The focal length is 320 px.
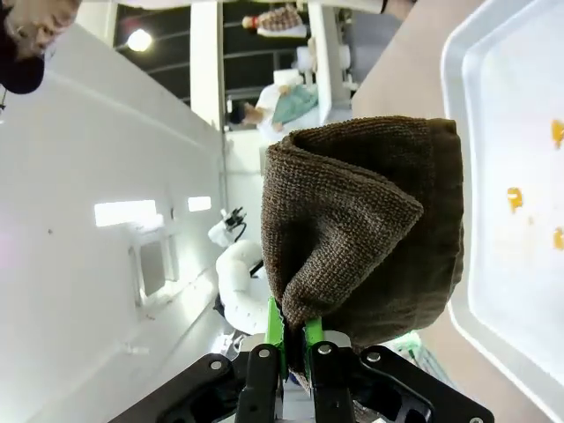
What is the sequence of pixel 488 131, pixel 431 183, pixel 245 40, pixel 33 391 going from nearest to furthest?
pixel 431 183 < pixel 488 131 < pixel 33 391 < pixel 245 40

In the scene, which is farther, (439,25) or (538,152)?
(439,25)

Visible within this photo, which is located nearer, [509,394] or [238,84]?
[509,394]

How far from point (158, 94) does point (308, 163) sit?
3.662 meters

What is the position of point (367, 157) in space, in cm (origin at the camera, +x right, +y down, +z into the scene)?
(3.4, -2.4, 11.6)

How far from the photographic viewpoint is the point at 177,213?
11.440 ft

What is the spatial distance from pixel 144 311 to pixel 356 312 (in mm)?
2949

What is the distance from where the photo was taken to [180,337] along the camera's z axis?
3206 mm

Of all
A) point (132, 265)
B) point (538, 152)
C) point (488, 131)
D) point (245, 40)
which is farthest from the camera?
point (245, 40)

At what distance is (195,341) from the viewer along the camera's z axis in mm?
3534

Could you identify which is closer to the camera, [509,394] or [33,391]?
[509,394]

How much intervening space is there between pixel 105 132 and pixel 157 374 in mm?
2251

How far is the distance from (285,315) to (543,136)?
0.814ft

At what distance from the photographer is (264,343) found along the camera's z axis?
4.27 inches

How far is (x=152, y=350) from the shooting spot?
2706 millimetres

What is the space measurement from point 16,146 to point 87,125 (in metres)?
0.748

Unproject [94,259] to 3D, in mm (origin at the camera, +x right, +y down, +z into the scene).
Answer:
(-1368, 288, 2163)

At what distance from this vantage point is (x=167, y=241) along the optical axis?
3.234m

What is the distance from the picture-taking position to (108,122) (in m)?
2.415

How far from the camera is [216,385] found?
88 millimetres

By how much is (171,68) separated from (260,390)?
5606mm

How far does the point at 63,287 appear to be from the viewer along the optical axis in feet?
5.947

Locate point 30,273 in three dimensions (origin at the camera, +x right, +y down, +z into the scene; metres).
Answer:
(-1.489, 0.317, 1.534)
